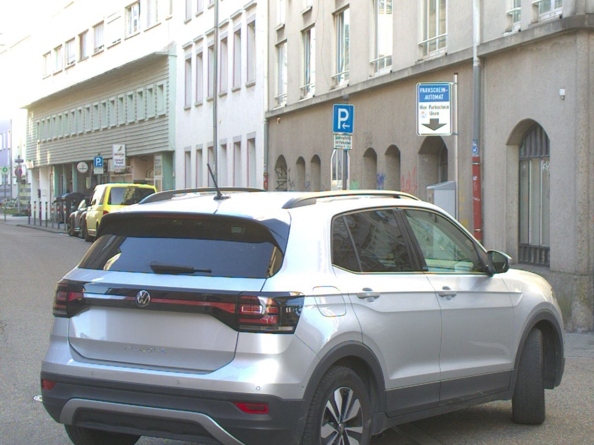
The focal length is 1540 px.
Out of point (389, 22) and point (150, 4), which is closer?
point (389, 22)

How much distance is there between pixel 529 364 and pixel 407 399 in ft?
5.29

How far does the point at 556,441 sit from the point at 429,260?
182 cm

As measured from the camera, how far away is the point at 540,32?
1931 centimetres

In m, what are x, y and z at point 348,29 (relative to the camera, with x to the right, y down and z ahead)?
(1.06, -3.94, 31.59)

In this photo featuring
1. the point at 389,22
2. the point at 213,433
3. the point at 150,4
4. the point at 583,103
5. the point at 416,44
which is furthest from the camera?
the point at 150,4

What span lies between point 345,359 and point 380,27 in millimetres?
21015

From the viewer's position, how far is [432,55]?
24.9 metres

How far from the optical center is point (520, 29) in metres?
20.5

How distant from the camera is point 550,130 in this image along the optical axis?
65.3 ft

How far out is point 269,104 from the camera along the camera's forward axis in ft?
134

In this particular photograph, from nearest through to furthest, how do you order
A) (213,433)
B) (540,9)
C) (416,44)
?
(213,433), (540,9), (416,44)

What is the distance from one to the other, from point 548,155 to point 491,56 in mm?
2114

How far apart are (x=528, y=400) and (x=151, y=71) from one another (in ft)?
167

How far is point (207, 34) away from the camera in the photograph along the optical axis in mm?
51176

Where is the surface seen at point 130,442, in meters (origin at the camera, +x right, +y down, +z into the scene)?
(-0.91, 1.20, 8.44)

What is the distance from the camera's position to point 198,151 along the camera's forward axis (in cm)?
5296

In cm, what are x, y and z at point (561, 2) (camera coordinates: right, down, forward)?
(326, -269, 1902)

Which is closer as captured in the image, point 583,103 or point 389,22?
point 583,103

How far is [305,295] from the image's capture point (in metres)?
7.89

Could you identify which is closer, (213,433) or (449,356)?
(213,433)

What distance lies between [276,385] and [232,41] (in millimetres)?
39408

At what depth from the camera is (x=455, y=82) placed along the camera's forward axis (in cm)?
2198
